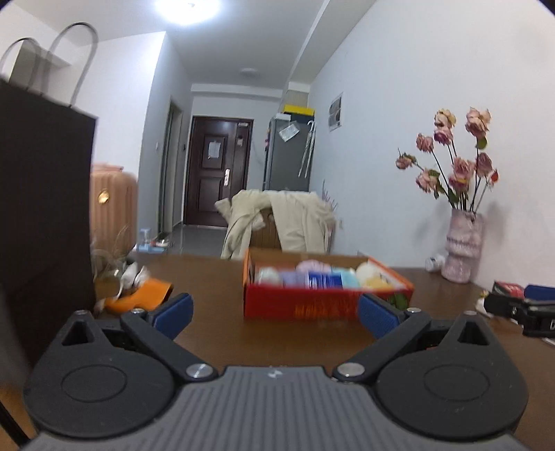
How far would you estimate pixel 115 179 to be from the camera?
0.516 m

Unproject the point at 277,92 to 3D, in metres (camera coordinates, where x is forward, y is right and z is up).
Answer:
(4.228, 0.012, 2.530)

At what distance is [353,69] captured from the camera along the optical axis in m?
1.857

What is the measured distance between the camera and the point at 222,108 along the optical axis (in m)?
4.431

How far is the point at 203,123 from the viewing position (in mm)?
4470

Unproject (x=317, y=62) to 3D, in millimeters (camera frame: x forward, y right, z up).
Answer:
(2705, 504, 2102)

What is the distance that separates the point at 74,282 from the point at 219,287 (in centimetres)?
31.4

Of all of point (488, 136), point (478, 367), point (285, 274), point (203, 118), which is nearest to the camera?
point (478, 367)

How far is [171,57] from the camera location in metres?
2.636

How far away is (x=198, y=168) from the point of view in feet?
15.221

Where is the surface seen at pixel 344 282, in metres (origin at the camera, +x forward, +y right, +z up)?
(0.547, 0.148, -0.112)

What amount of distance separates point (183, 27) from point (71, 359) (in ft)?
10.831

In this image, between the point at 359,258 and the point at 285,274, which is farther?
the point at 359,258

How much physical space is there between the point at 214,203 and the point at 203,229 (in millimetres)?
536

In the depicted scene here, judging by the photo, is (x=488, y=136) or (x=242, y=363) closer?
(x=242, y=363)

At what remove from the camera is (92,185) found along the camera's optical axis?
49.2 centimetres

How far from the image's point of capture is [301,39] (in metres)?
2.360

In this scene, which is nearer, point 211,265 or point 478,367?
point 478,367

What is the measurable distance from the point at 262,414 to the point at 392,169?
150.5cm

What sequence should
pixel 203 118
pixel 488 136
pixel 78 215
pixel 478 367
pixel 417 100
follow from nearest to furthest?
1. pixel 478 367
2. pixel 78 215
3. pixel 488 136
4. pixel 417 100
5. pixel 203 118

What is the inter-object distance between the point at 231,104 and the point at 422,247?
14.605 feet

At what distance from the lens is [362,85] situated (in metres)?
1.695

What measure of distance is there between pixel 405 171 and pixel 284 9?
2007mm
